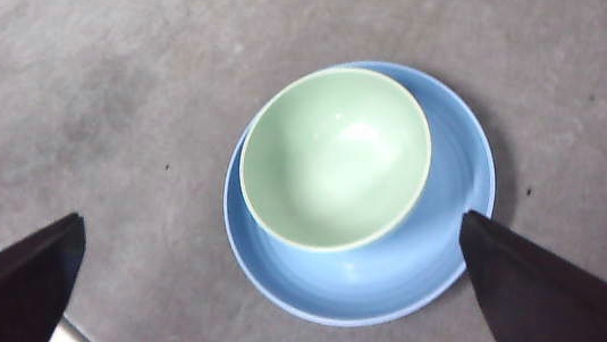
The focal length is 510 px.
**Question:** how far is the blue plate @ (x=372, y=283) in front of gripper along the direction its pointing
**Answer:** 0.177 m.

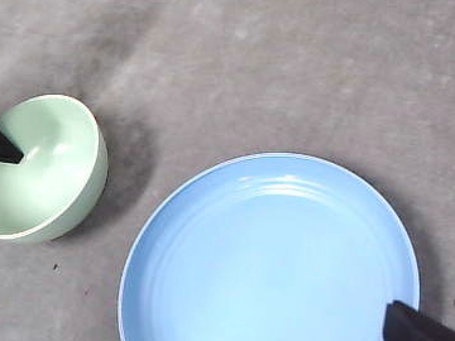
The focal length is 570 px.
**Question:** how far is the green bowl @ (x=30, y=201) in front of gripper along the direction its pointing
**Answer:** 0.361 m.

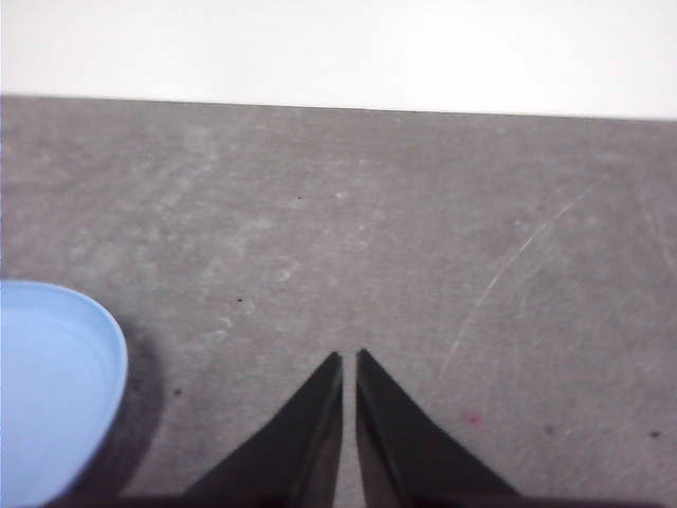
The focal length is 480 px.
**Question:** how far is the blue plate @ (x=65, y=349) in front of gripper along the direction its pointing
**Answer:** 0.138 m.

